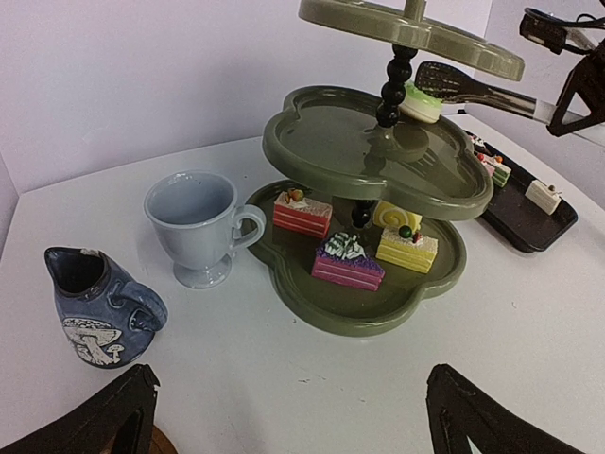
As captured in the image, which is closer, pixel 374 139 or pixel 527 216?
pixel 374 139

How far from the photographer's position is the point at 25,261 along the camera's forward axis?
1.034 feet

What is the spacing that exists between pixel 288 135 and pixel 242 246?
0.114 metres

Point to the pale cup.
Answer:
[198, 222]

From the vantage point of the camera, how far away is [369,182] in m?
0.232

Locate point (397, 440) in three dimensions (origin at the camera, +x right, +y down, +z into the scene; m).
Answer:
(0.085, 0.177, 0.210)

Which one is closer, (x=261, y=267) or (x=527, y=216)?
(x=261, y=267)

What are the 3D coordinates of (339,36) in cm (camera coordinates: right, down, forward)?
(8.9, -35.1, 53.8)

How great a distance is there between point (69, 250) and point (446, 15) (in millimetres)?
866

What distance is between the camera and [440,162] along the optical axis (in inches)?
11.29

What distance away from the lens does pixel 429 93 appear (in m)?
0.297

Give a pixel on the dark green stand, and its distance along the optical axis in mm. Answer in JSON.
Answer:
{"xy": [312, 143], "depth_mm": 284}

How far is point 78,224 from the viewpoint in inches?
14.76

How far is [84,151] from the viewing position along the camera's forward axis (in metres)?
0.455

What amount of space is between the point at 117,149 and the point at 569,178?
1.015 metres

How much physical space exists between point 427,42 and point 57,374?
39.3 centimetres

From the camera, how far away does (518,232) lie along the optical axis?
0.419 metres

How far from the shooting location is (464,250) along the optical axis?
365mm

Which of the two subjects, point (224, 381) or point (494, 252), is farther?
point (494, 252)
